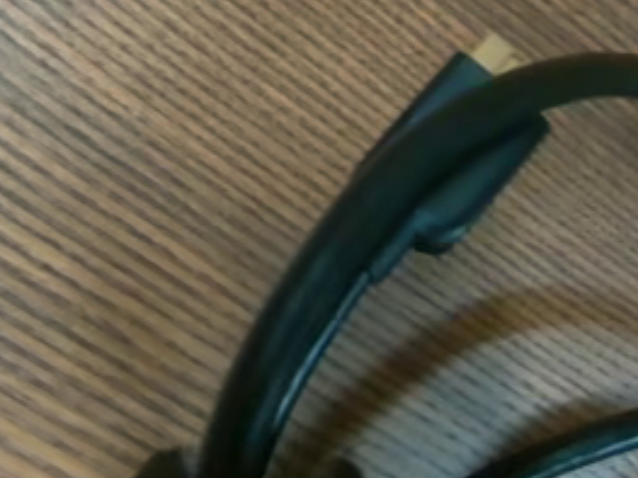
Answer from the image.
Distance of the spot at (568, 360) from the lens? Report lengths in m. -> Approx. 0.139m.
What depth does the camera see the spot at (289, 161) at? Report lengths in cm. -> Approx. 11.8cm.
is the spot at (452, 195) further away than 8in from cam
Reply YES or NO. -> NO.
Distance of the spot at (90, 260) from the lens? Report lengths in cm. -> Approx. 11.0cm.
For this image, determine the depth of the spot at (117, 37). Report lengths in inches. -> Approx. 4.2in.
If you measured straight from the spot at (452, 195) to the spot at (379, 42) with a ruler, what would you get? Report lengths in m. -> Approx. 0.026m.
